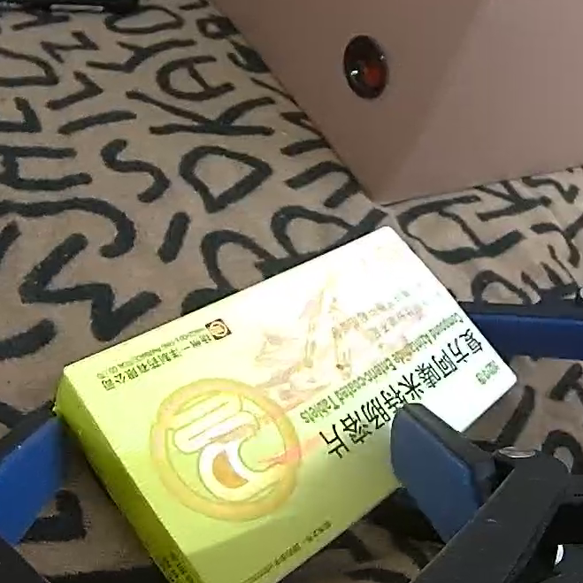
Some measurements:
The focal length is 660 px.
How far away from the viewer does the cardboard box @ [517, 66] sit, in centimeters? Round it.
23 centimeters

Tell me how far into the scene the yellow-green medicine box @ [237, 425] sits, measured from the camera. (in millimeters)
141 millimeters

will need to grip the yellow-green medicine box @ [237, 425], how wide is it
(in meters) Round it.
0.06 meters

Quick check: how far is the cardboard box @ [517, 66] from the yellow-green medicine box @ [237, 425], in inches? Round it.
7 inches

